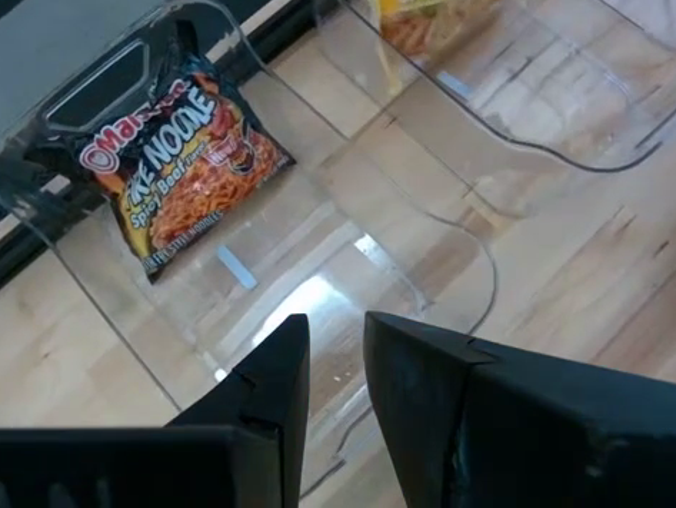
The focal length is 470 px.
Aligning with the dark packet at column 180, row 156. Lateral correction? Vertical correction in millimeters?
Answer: left: 83, then up: 13
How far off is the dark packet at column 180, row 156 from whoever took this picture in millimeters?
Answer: 301
